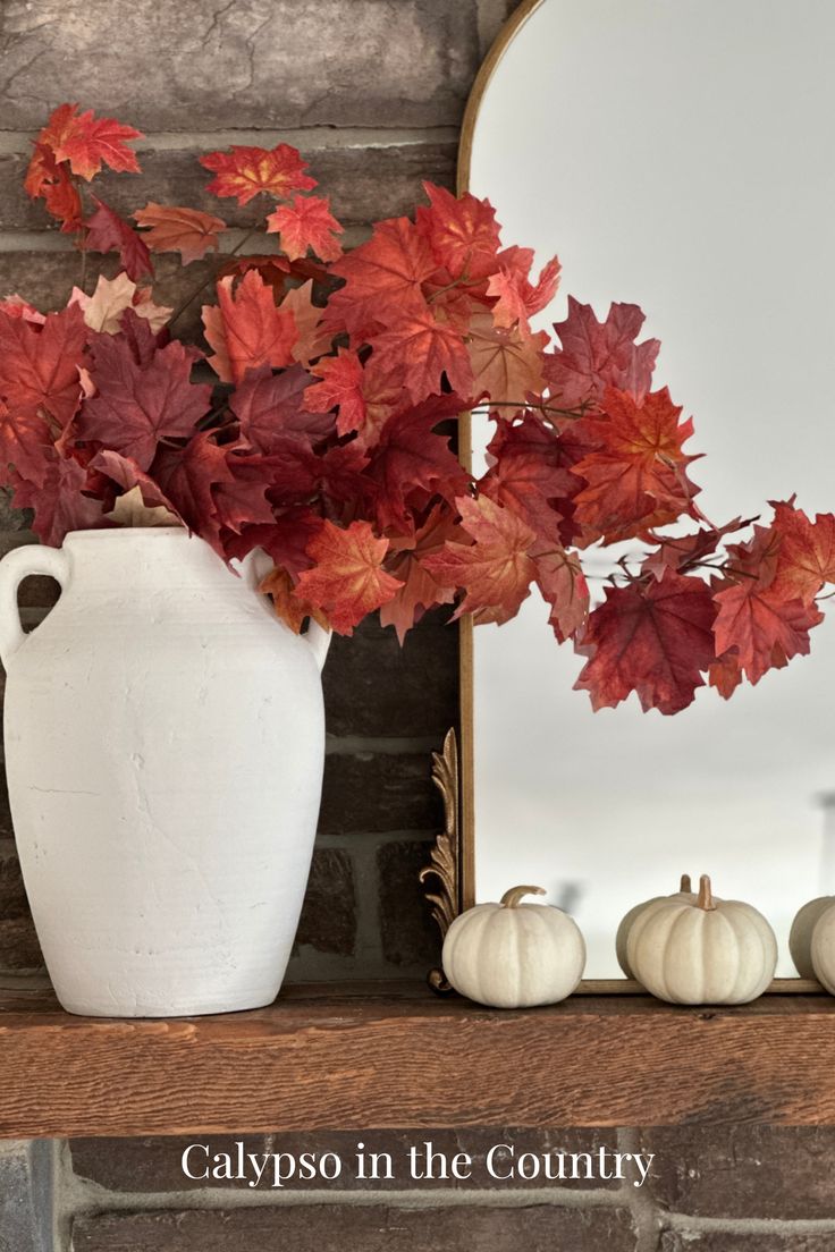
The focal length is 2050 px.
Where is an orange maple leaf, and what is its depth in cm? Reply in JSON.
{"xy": [761, 607], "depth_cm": 134.7}
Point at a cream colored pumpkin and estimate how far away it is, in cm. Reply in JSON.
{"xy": [702, 950], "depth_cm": 136.9}
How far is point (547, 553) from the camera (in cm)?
136.1
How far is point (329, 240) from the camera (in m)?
1.513
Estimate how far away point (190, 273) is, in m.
1.583
